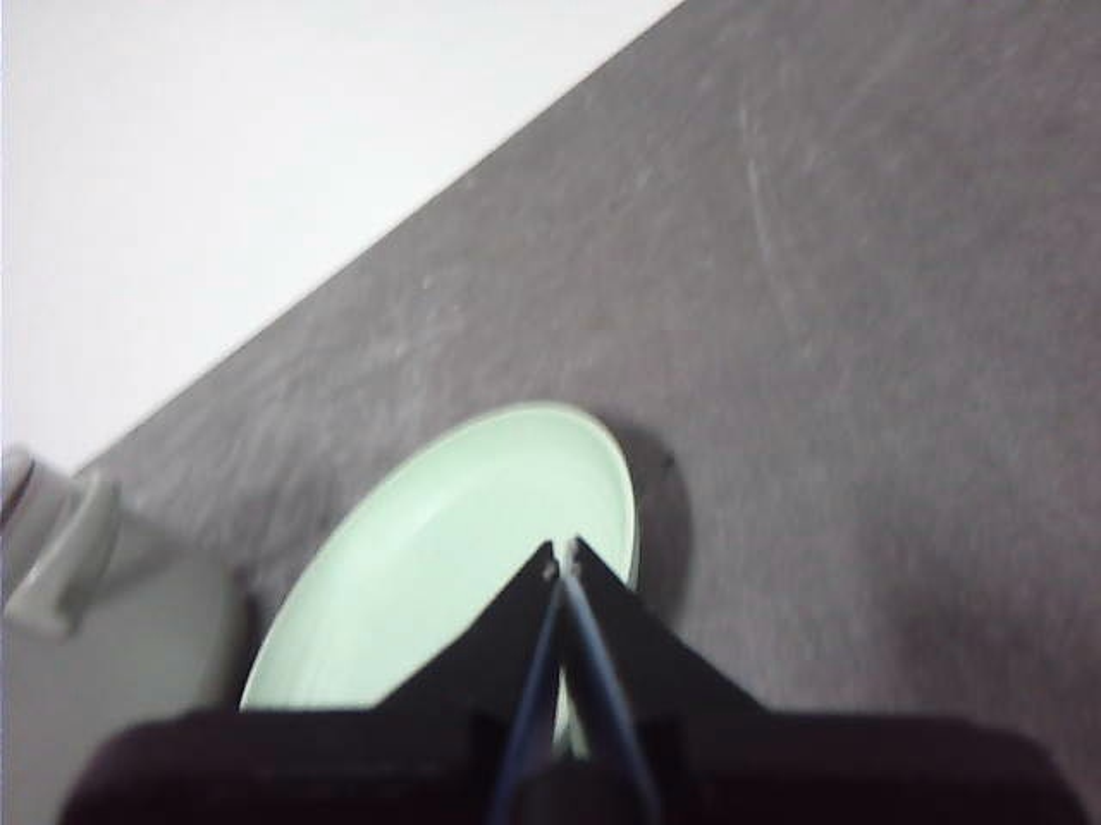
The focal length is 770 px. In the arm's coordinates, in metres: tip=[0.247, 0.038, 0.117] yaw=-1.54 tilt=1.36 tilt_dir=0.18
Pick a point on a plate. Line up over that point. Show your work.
Plate: pixel (528, 473)
Where the gripper would land: (820, 823)
Offset right in the image ~ -0.082 m
Offset up in the image ~ 0.167 m
Image right, in the arm's axes = (cos(yaw), sin(yaw)) = (cos(-1.54), sin(-1.54)) = (0.031, -1.000)
Image up, in the arm's axes = (-sin(yaw), cos(yaw)) = (1.000, 0.031)
Move = offset right * image right + offset up * image up = -0.082 * (0.031, -1.000) + 0.167 * (1.000, 0.031) = (0.164, 0.087) m
Target = tip + move = (0.247, 0.038) + (0.164, 0.087) = (0.411, 0.125) m
Distance to move = sqrt(0.164**2 + 0.087**2) = 0.186 m
Already lined up (within 0.02 m)? 0.186 >= 0.02, so no
